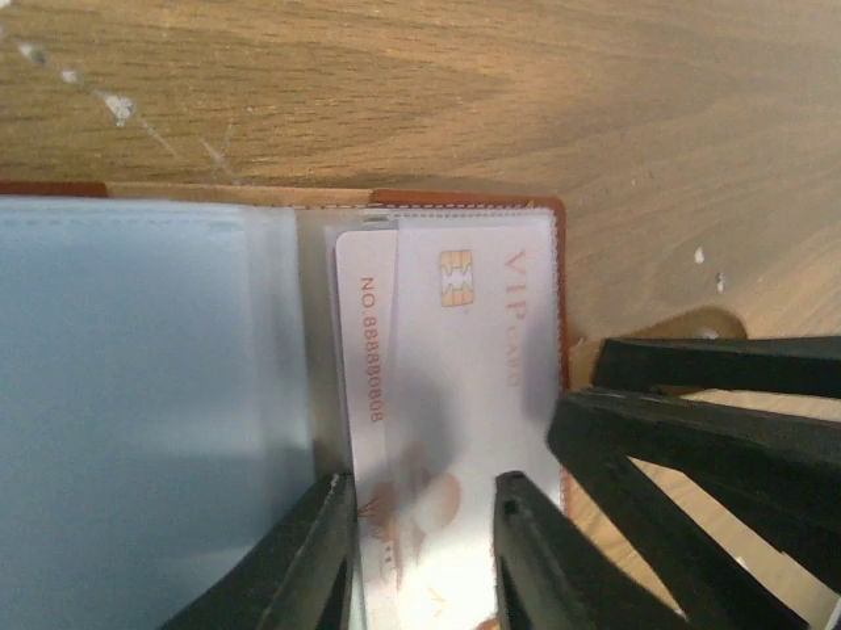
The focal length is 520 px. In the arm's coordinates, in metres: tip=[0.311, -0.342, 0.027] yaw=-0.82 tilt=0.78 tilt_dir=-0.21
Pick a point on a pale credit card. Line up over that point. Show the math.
Pale credit card: at (448, 309)
Going straight down, the gripper lands at: (404, 496)
Gap right in the image ≈ 0.010 m
Gap up in the image ≈ 0.036 m
Image right, in the arm's axes = (cos(yaw), sin(yaw)) = (cos(-0.82), sin(-0.82)) = (0.682, -0.731)
Image up, in the arm's axes = (-sin(yaw), cos(yaw)) = (0.731, 0.682)
Move = gap right × image right + gap up × image up = 0.010 × (0.682, -0.731) + 0.036 × (0.731, 0.682) = (0.033, 0.017) m
Target = tip + move = (0.311, -0.342) + (0.033, 0.017) = (0.344, -0.325) m
Length of the move = √(0.033² + 0.017²) = 0.037 m
Already lined up (within 0.02 m)? 0.037 ≥ 0.02, so no
